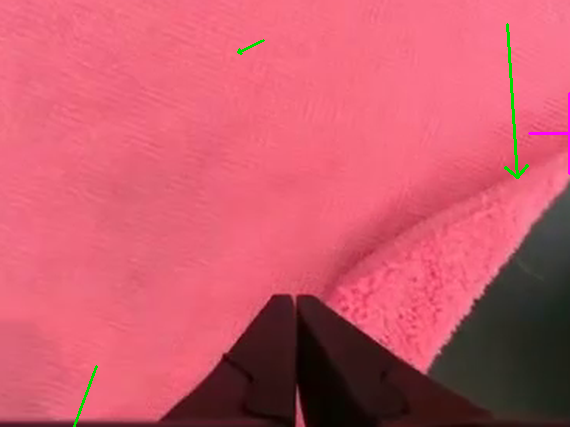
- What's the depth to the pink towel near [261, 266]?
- about 5.6 in
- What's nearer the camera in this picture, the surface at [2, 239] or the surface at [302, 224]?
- the surface at [2, 239]
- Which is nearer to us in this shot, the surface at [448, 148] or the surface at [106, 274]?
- the surface at [106, 274]
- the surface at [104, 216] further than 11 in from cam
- no
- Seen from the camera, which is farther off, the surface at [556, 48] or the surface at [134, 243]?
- the surface at [556, 48]
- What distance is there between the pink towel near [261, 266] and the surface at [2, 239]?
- about 2.6 in
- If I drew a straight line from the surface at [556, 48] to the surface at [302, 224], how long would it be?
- about 3.9 in
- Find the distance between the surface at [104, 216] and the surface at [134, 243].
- about 0.4 in
